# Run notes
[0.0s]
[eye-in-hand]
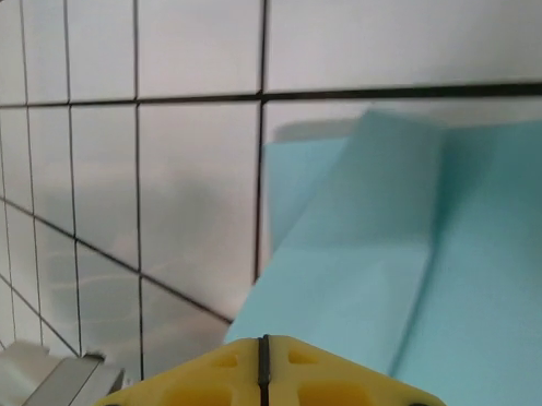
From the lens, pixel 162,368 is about 24.8 cm away.
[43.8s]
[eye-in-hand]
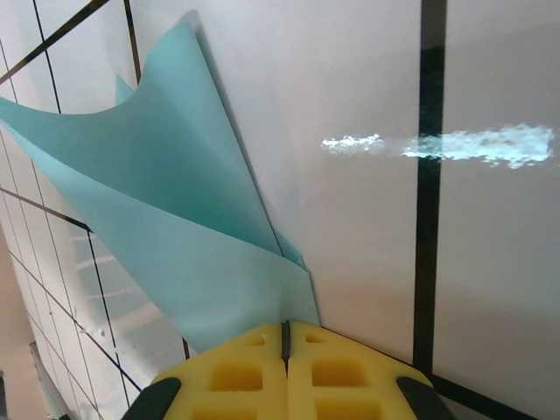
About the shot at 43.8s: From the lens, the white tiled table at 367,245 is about 7.1 cm away.
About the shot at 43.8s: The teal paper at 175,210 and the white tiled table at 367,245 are 5.3 cm apart.
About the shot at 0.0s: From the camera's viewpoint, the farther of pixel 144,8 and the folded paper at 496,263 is pixel 144,8.
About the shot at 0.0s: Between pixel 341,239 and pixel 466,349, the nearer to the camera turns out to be pixel 466,349.
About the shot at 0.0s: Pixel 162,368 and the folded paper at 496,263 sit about 19.8 cm from each other.
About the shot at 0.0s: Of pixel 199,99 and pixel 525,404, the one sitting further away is pixel 199,99.
